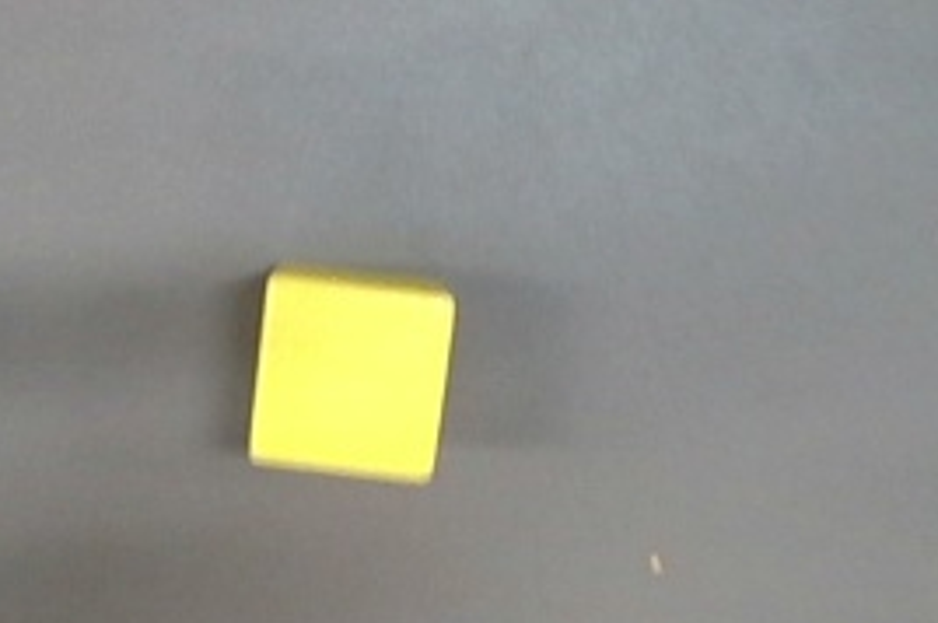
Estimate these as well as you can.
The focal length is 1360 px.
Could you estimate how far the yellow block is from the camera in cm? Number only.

36.0

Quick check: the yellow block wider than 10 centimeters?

no

